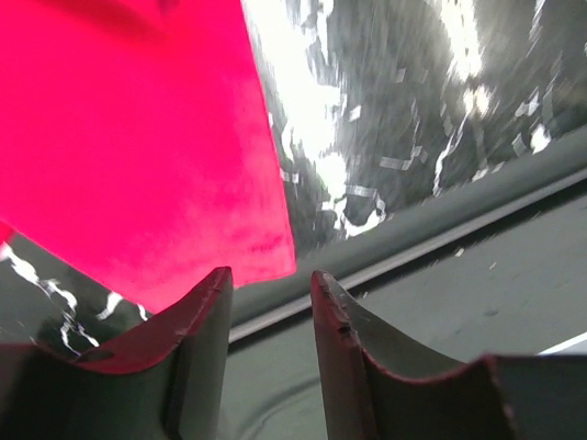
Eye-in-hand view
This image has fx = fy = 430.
is the grey rail at x=451, y=232 closer than 33 cm to the camera
(Y/N) Y
quick q: pixel x=15, y=280 farther from cam than pixel x=2, y=80? (Y/N) Y
Quick check: how far is pixel x=356, y=151 from the light at x=307, y=114 in centimeters? Digits only. 3.3
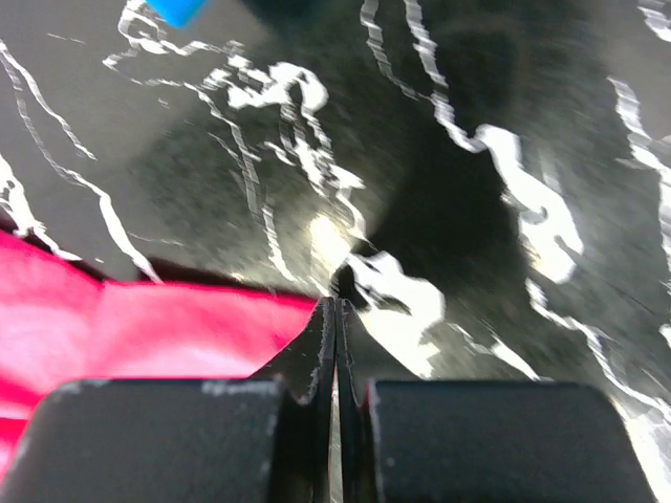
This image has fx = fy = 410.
is the light at x=329, y=240 closer than 30 cm to the camera
(Y/N) Y
quick q: pixel x=35, y=184 farther from cam than pixel x=209, y=172? (Y/N) Y
Quick check: how far is the light at x=329, y=240 from pixel x=96, y=200 in centimeters? Digits only. 9.8
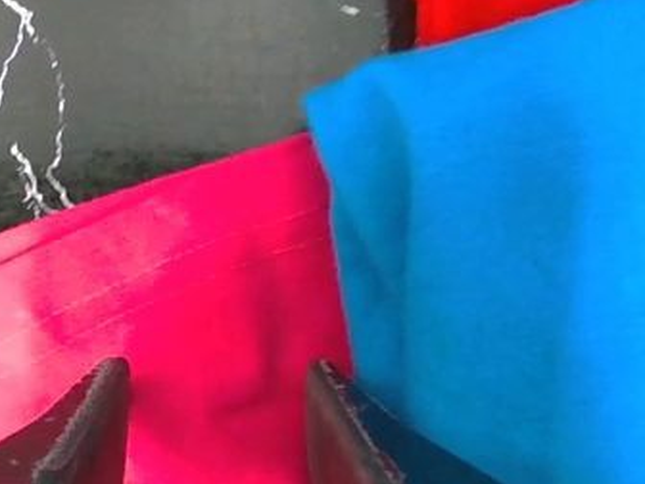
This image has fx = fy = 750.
is pixel x=484, y=367 closer than 6.9 cm to the camera
(Y/N) N
quick q: pixel x=283, y=373 farther from cam than pixel x=459, y=465? (Y/N) Y
Quick check: how far is pixel x=459, y=465 from the folded blue t-shirt at x=563, y=271 in centimeters? Digits only. 3.2
